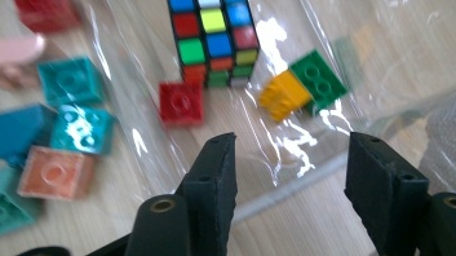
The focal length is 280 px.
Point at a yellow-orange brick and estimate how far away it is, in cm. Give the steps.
Location: (286, 95)
Opposite edges: (270, 81), (293, 111)
Size in the image = √((293 − 270)² + (111 − 81)²) = 38 px
Actual size ≈ 2.9 cm
Distance from the camera = focal length × actual size ÷ size in the image = 280 × 2.9 ÷ 38 = 21.4 cm
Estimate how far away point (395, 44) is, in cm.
28.8
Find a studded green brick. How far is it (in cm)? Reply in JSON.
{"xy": [318, 76], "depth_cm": 23.6}
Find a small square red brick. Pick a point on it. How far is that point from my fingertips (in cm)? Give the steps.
Where the fingertips would meet: pixel (290, 150), depth ≈ 11.2 cm
Small square red brick: pixel (182, 102), depth ≈ 21.4 cm
Ahead = object depth − fingertip depth = 21.4 − 11.2 = 10.2 cm
Right of the fingertips ≈ -7.4 cm
Down from the fingertips ≈ -3.1 cm
Straight-line distance = √(ahead² + right² + down²) = √(10.2² + (-7.4)² + (-3.1)²) = 13.0 cm
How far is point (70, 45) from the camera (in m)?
0.226
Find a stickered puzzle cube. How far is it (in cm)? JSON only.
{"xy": [212, 34], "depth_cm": 18.9}
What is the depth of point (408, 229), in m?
0.070
